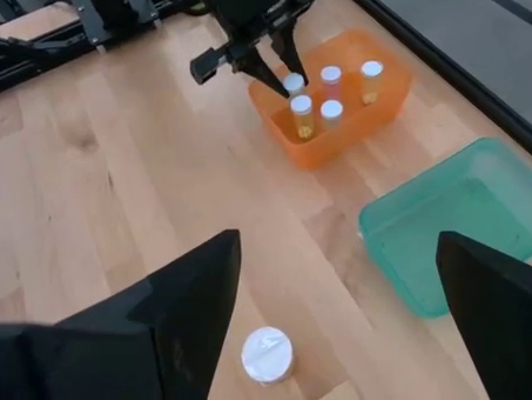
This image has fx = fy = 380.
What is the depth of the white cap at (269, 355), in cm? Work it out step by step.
True span ≈ 4.6 cm
Opposite edges: (241, 355), (293, 355)
Apparent span = 293 - 241 = 52 px
Distance from the camera = focal length × true span / apparent span = 380 × 4.6 / 52 = 33.6 cm
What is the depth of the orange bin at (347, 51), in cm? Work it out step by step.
True span ≈ 14.3 cm
Opposite edges: (309, 51), (362, 138)
Apparent span = √((362 - 309)² + (138 - 51)²) = 102 px
Distance from the camera = focal length × true span / apparent span = 380 × 14.3 / 102 = 53.3 cm
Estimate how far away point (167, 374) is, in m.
0.064
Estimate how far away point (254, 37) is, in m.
0.453
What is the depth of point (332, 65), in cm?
54.8
